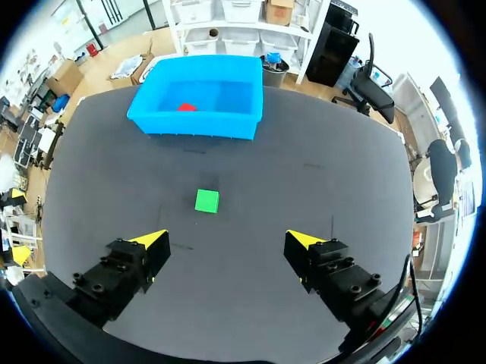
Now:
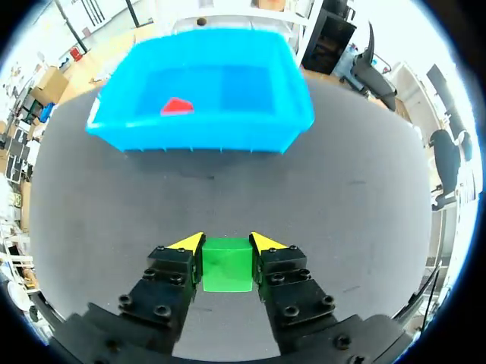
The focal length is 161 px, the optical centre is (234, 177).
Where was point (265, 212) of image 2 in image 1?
[236, 176]
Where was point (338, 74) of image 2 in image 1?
[341, 86]
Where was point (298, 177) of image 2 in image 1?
[261, 156]
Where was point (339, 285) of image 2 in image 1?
hidden
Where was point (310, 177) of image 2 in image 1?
[270, 158]
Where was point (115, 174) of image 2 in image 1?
[140, 149]
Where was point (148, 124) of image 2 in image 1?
[170, 116]
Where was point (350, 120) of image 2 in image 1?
[314, 121]
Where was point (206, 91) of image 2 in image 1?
[207, 99]
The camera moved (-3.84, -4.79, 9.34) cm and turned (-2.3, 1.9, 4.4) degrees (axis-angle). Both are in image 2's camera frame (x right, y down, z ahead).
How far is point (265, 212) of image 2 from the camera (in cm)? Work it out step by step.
Same point in image 1: (236, 176)
Lens distortion: small
With the camera's turn undone = (236, 176) rotated by (2.3, -1.9, -4.4) degrees = (230, 170)
Shift in y = 170 - 212 = -42 px
Pixels from centre = 170 - 177 = -7 px
Depth = (focal length * move down - pixels from centre * move ahead) / shift = (161 * (-4.79) - (-7) * 9.34) / (-42) = (-771.19 - (-65.38)) / (-42) = -705.81 / (-42) = 16.8 cm
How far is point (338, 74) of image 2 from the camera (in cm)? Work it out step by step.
Same point in image 1: (341, 86)
Lens distortion: too large to triangulate
Depth: about 114.6 cm
